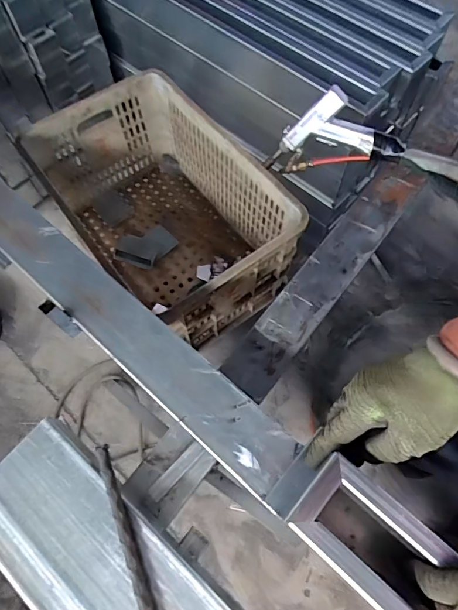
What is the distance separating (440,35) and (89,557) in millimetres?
1174

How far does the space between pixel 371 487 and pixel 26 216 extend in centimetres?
57.2

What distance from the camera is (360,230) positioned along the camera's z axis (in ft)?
2.340

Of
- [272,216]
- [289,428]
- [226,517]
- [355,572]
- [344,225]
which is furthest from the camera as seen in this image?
[289,428]

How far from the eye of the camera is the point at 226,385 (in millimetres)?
504

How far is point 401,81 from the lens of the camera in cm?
87.0

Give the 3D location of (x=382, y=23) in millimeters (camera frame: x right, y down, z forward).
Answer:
(354, -649, 935)

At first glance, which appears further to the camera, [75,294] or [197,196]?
[197,196]

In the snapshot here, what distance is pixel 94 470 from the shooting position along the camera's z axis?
508mm

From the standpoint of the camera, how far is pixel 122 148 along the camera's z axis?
0.981 m

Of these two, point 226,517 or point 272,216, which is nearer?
point 272,216

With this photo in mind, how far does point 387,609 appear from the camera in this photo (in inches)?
12.93

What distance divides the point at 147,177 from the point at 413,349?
3.193 feet

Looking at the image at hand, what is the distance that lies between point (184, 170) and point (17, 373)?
798mm

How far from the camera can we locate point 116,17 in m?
1.123

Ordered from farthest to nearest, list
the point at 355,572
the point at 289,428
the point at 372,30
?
the point at 289,428
the point at 372,30
the point at 355,572

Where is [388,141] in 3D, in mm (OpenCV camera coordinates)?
(292, -299, 743)

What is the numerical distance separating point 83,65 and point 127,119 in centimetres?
42.6

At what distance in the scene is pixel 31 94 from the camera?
45.65 inches

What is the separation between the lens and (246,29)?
0.909 m

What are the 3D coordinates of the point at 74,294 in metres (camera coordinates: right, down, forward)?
(-0.209, -0.014, 0.551)

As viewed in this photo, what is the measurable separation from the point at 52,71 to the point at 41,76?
3.5 cm

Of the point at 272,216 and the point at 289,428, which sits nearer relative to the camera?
the point at 272,216
